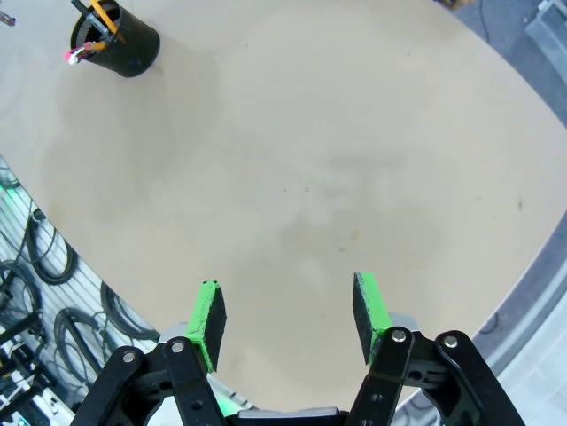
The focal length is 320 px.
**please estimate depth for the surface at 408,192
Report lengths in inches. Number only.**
14.1

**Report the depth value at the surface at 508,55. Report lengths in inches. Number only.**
42.5

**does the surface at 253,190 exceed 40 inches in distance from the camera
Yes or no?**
No

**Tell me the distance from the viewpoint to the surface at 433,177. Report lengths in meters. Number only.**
0.352

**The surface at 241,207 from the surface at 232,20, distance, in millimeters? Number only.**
243

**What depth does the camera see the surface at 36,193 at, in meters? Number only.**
0.427

